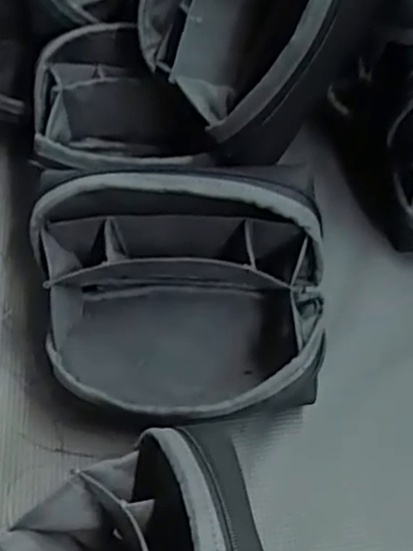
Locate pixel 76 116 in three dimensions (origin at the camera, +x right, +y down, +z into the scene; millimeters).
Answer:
(-90, -108, 512)

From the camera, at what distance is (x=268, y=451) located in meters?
0.395

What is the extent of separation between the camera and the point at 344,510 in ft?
1.224

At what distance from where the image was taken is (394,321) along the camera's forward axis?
1.492 feet

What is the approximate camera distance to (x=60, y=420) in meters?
0.425

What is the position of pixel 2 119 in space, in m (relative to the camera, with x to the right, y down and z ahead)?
(-0.163, -0.121, 0.592)

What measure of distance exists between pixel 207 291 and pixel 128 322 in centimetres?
5.5

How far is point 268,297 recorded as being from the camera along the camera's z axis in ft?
1.409

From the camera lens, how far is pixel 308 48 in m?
0.364

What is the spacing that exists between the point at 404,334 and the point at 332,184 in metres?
0.142

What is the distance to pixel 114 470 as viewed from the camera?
29.8 centimetres

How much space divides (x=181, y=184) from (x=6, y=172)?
289mm

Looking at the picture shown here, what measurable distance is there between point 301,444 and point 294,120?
19.2 cm

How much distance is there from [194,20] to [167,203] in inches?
4.45

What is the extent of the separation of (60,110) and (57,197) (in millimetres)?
114

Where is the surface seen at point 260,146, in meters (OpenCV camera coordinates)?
(0.034, -0.074, 0.416)

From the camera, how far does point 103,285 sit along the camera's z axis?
0.435 metres

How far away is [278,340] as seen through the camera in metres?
0.434
